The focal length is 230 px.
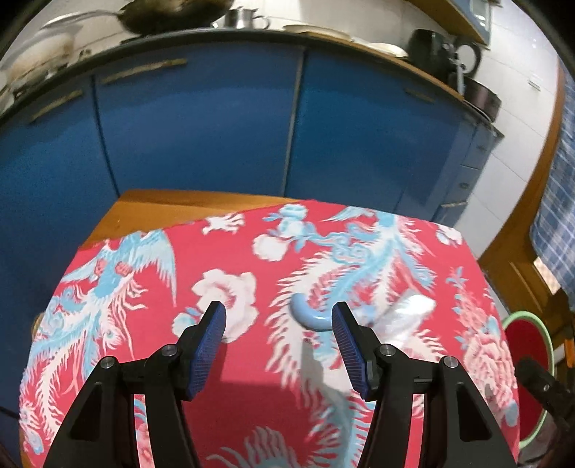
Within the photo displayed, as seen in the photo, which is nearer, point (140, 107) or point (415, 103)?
point (140, 107)

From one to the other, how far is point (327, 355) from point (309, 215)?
17.3 centimetres

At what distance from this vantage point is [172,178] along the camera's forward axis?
0.403m

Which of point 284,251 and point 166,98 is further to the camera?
point 166,98

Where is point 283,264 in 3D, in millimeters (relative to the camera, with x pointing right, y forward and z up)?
(-4, 224, -31)

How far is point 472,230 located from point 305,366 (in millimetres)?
1484

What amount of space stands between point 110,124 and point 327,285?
1.417 feet

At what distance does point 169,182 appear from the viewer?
0.405 meters

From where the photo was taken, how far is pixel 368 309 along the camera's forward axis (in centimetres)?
17.3

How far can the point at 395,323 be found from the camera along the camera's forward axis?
0.152 metres

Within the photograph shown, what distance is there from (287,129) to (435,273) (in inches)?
14.89

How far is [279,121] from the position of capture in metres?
0.414

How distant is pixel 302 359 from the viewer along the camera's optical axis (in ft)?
0.511

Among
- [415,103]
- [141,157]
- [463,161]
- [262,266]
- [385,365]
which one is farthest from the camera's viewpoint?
[463,161]

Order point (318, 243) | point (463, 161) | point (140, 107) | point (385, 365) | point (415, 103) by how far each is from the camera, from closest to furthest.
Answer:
point (385, 365)
point (318, 243)
point (140, 107)
point (415, 103)
point (463, 161)

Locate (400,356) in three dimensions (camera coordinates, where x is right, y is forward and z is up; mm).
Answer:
(43, 69, -46)

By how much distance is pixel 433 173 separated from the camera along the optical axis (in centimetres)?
73.2

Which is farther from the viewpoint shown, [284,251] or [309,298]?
[284,251]

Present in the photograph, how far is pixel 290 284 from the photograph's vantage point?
0.678 ft

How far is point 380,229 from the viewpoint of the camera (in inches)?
11.04

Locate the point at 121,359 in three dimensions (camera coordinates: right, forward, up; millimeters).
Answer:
(-138, 128, -102)

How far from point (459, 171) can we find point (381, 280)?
0.977m

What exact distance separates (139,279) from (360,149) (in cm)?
55.1
